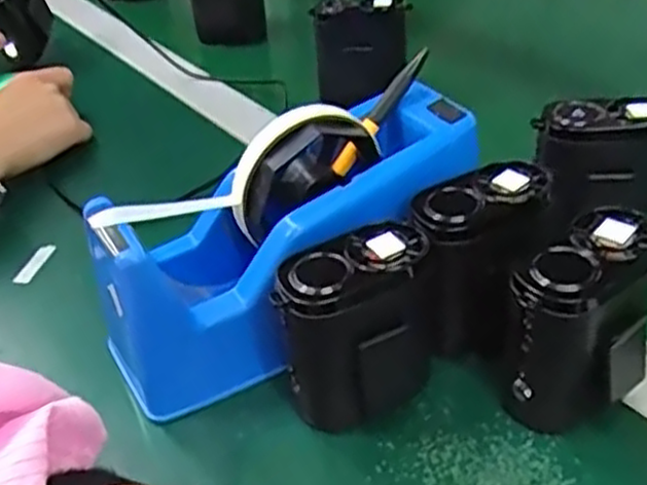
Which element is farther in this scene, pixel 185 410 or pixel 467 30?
pixel 467 30

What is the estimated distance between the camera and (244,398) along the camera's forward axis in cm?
36.6

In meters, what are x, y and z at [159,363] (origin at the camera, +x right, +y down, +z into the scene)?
(-0.077, 0.057, 0.355)

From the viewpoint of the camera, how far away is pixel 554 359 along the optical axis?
31.6 cm

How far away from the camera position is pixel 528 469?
328 mm

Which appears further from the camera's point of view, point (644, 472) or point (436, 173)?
point (436, 173)

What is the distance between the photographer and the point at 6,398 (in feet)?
0.862

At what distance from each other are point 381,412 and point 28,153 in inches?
13.26

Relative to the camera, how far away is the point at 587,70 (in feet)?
2.664

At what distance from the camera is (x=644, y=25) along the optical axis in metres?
0.779

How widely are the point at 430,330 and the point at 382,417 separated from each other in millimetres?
45

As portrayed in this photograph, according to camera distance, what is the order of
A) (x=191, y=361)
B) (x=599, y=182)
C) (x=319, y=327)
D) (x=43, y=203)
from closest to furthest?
(x=319, y=327) → (x=191, y=361) → (x=599, y=182) → (x=43, y=203)

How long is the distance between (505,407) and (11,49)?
556 mm

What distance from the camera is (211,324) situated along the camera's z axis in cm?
34.8

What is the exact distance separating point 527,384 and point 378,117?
0.515 feet

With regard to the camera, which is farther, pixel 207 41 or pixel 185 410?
pixel 207 41

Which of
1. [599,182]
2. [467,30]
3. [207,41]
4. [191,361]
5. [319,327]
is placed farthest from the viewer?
[467,30]

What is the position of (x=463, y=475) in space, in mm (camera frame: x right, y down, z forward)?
(60, 100, 327)

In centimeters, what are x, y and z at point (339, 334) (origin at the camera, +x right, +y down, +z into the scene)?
(0.7, 3.8, 31.2)

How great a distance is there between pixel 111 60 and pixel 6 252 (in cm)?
26.5

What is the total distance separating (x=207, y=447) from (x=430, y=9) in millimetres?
915

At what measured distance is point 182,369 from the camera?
0.357m

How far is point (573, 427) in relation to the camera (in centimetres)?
33.9
